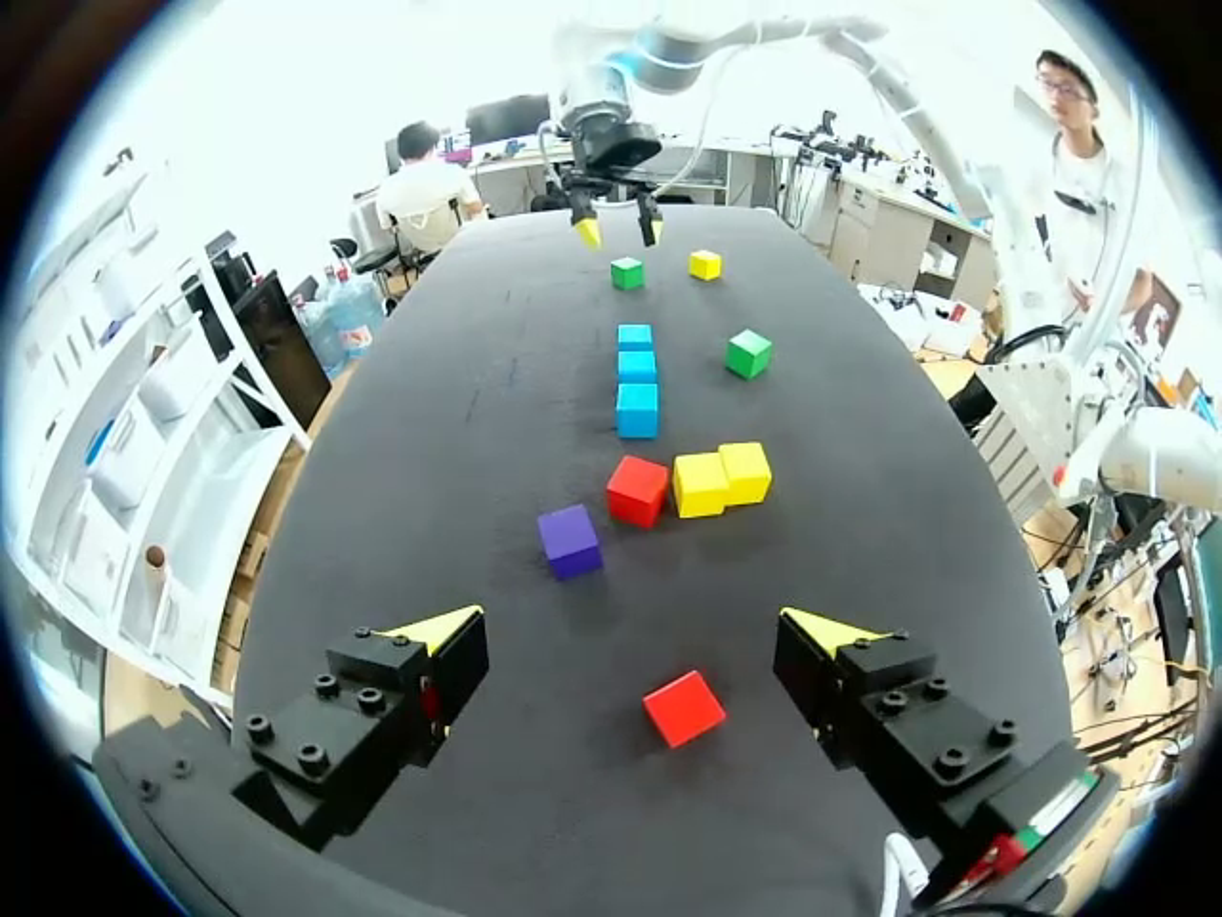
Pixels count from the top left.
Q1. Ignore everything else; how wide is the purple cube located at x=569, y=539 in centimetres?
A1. Roughly 3.0 centimeters.

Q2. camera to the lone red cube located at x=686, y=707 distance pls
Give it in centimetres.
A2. About 16.6 centimeters.

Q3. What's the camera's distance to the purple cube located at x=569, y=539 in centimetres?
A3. Looks like 22.6 centimeters.

